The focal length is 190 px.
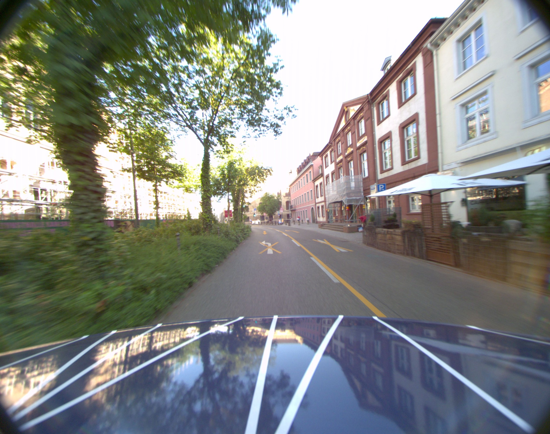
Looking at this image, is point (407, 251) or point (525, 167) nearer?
point (525, 167)

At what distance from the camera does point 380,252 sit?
8652 millimetres

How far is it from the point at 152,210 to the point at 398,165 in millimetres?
18190

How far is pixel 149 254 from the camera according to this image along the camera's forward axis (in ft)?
19.7

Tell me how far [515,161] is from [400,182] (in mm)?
6005

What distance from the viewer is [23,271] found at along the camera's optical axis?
469cm

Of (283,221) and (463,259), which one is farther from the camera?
(283,221)

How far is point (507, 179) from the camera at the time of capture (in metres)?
3.96

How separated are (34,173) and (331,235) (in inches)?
1038

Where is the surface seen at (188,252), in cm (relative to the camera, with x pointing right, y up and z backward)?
(-268, -102, -595)

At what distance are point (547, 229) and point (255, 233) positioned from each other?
64.7 ft

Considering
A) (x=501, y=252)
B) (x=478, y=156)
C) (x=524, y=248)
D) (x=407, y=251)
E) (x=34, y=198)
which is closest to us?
(x=501, y=252)

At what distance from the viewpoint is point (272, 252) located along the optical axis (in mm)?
9650

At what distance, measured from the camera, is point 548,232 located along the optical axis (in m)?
3.25

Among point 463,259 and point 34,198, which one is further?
point 34,198

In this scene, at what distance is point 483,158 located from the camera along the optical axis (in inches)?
312

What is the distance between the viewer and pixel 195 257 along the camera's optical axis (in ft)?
19.5

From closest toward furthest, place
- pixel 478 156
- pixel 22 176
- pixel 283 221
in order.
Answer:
pixel 478 156
pixel 22 176
pixel 283 221

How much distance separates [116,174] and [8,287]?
32089 millimetres

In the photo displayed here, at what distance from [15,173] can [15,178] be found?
484 millimetres

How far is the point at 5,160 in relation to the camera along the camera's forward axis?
14.1m

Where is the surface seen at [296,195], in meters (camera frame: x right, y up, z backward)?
(5.52, 6.31, -50.82)

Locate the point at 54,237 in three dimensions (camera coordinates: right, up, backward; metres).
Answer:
(-6.40, -0.53, -5.59)
